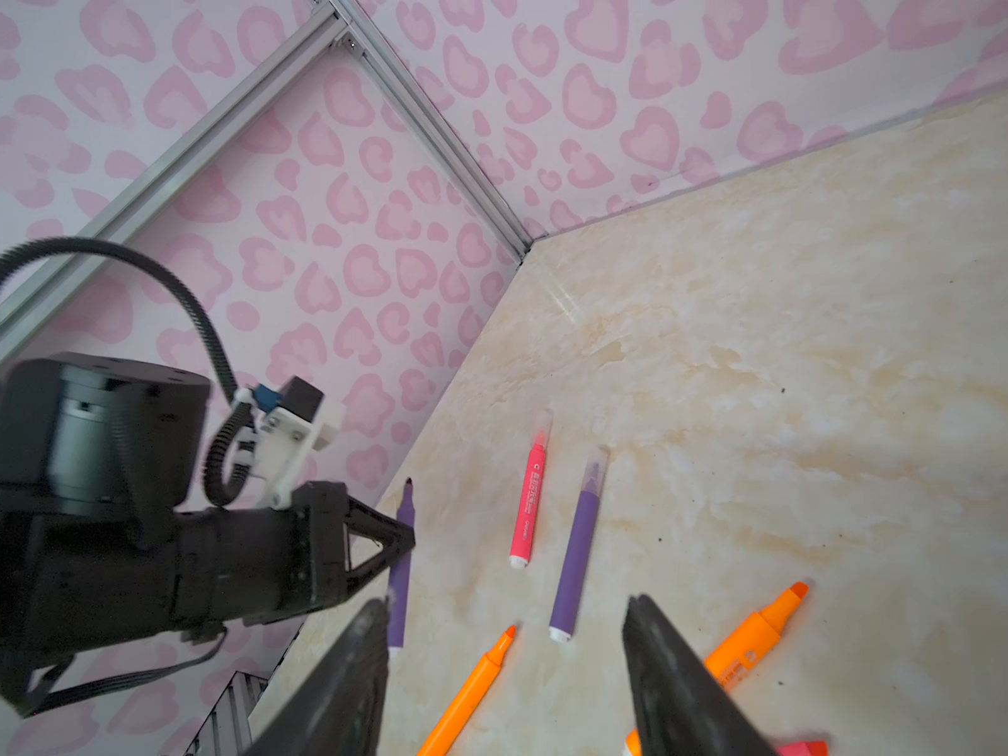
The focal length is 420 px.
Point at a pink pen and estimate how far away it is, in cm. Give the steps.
Position in the image: (530, 497)
Endpoints: (517, 568), (546, 409)
Size in pixels = √((546 - 517)² + (568 - 409)²) = 162 px
True size ≈ 14.3 cm
Distance = focal length × true size / size in pixels = 420 × 14.3 / 162 = 37.1 cm
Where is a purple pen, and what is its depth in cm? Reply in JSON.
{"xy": [567, 596], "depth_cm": 29.0}
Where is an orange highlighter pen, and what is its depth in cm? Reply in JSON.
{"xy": [748, 644], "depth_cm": 21.0}
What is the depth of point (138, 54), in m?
0.466
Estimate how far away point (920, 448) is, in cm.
21.9
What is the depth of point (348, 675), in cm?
7.2
